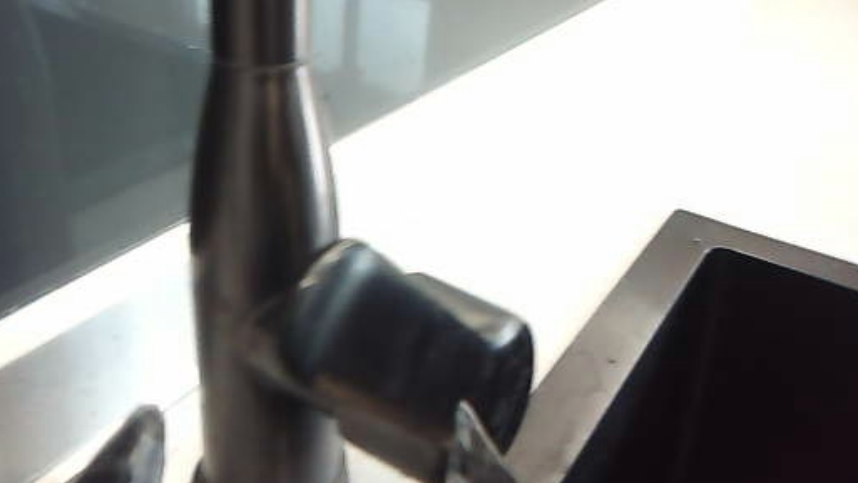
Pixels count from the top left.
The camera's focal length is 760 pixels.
the faucet distance from fingertips = 3.2 inches
